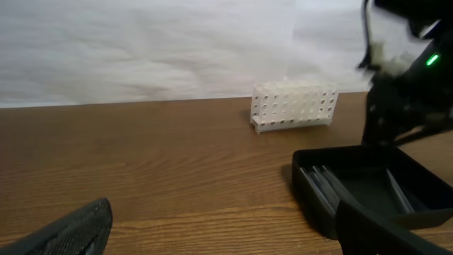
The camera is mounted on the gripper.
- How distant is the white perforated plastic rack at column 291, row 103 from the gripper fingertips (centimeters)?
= 40.9
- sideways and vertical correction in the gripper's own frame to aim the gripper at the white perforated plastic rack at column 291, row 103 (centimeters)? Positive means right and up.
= 13.3, -8.9
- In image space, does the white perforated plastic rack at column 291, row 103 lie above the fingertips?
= yes
